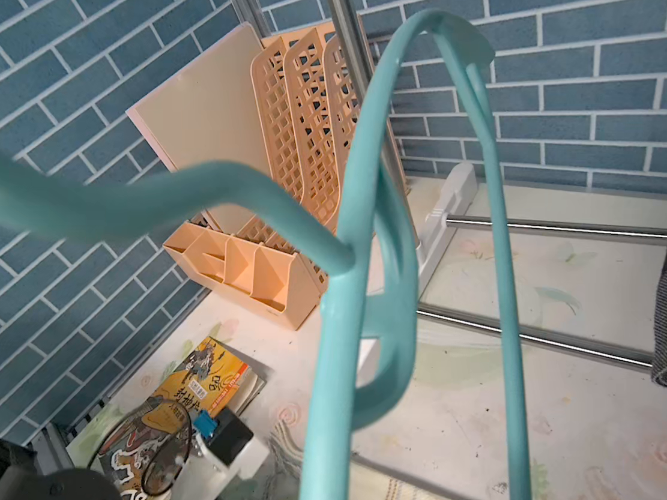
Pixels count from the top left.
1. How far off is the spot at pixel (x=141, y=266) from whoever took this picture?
72 centimetres
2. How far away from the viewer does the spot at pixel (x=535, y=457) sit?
38 centimetres
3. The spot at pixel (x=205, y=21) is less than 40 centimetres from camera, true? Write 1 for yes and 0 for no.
0
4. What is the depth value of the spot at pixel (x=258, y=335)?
62 centimetres
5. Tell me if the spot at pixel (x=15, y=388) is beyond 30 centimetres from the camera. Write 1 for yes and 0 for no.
1
